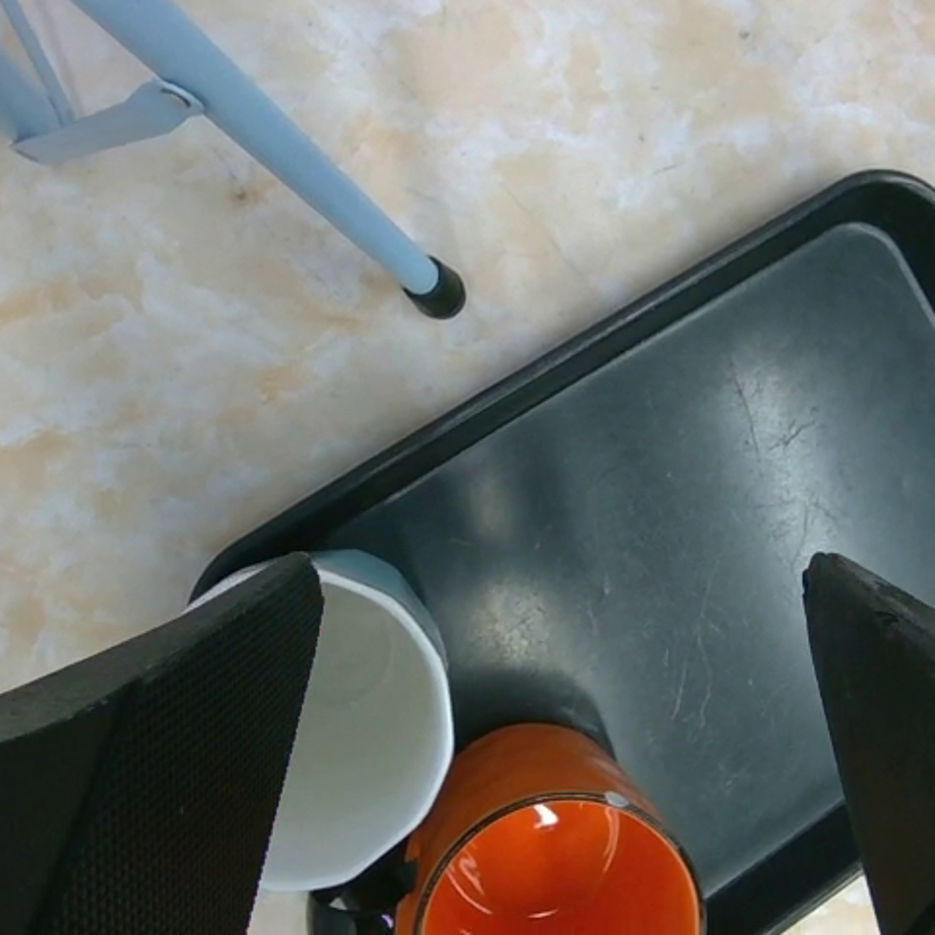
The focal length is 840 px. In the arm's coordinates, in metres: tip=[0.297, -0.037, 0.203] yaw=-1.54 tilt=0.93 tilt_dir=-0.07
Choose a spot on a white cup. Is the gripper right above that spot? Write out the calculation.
White cup: pixel (355, 723)
Where the gripper would land: (498, 542)
Error right in the image: about -0.051 m
Error up in the image: about -0.062 m
Image right, in the arm's axes = (cos(yaw), sin(yaw)) = (cos(-1.54), sin(-1.54)) = (0.031, -1.000)
Image up, in the arm's axes = (-sin(yaw), cos(yaw)) = (1.000, 0.031)
Move = error right * image right + error up * image up = -0.051 * (0.031, -1.000) + (-0.062) * (1.000, 0.031) = (-0.064, 0.049) m
Target = tip + move = (0.297, -0.037) + (-0.064, 0.049) = (0.233, 0.012) m
Length of the move = sqrt((-0.064)^2 + 0.049^2) = 0.081 m
Lined up (within 0.02 m)? 0.081 >= 0.02, so no
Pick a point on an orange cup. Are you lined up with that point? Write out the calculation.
Orange cup: pixel (550, 860)
Where the gripper would land: (498, 542)
Error right in the image: about 0.021 m
Error up in the image: about -0.124 m
Image right, in the arm's axes = (cos(yaw), sin(yaw)) = (cos(-1.54), sin(-1.54)) = (0.031, -1.000)
Image up, in the arm's axes = (-sin(yaw), cos(yaw)) = (1.000, 0.031)
Move = error right * image right + error up * image up = 0.021 * (0.031, -1.000) + (-0.124) * (1.000, 0.031) = (-0.123, -0.025) m
Target = tip + move = (0.297, -0.037) + (-0.123, -0.025) = (0.174, -0.062) m
Length of the move = sqrt((-0.123)^2 + (-0.025)^2) = 0.126 m
Lined up (within 0.02 m)? 0.126 >= 0.02, so no
